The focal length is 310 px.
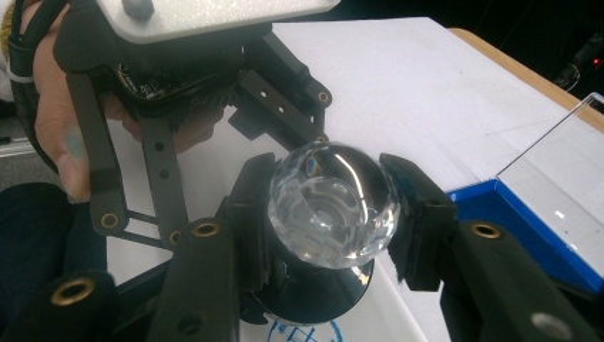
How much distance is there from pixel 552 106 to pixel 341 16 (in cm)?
104.1

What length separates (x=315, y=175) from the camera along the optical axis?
8.6 cm

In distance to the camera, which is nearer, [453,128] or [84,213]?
[84,213]

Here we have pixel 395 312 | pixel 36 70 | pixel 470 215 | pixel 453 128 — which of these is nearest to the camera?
pixel 36 70

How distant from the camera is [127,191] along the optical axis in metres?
0.211

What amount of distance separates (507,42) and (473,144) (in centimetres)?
124.3

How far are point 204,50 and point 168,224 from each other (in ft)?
0.214

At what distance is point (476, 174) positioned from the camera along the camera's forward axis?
0.273 metres

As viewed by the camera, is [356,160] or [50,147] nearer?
[356,160]

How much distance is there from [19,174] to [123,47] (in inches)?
45.28

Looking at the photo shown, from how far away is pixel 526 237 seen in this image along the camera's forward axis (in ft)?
0.703

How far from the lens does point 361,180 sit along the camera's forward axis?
8.6 cm

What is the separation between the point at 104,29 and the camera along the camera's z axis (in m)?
0.107

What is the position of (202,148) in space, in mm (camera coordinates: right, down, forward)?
(-79, -17, 248)

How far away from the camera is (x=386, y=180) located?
88mm

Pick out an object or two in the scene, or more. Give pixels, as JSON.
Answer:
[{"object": "clear faceted knob", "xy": [331, 204]}]

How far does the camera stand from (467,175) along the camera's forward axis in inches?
10.66

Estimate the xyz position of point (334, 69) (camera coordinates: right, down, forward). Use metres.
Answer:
(0.038, -0.119, 0.363)
